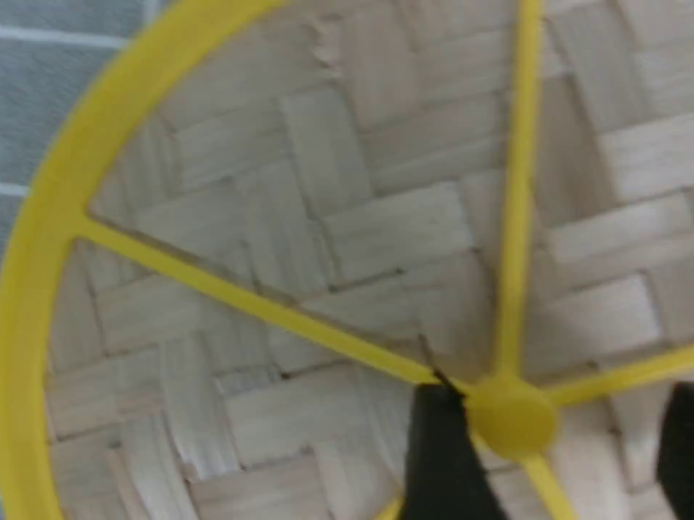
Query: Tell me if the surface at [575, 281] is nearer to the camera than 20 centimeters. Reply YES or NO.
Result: YES
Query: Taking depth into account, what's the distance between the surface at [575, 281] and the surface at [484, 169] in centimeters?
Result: 3.1
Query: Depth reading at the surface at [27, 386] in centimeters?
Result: 14.6
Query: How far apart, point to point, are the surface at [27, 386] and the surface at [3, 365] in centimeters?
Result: 0.8
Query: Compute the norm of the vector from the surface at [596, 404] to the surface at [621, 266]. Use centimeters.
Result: 3.0
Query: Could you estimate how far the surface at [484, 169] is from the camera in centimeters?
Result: 14.9
